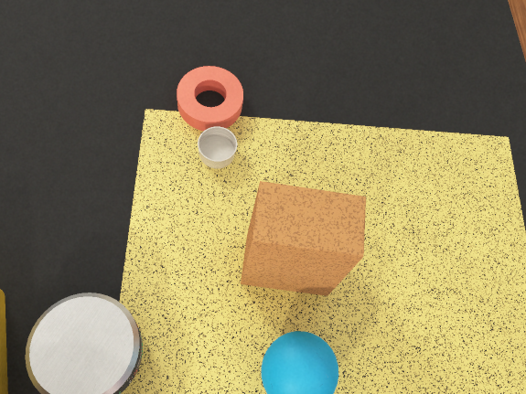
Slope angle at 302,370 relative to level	8°
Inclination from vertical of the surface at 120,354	90°
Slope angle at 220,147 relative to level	0°
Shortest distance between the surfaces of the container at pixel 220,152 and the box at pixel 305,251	7.1 centimetres
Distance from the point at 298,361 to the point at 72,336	17.5 centimetres
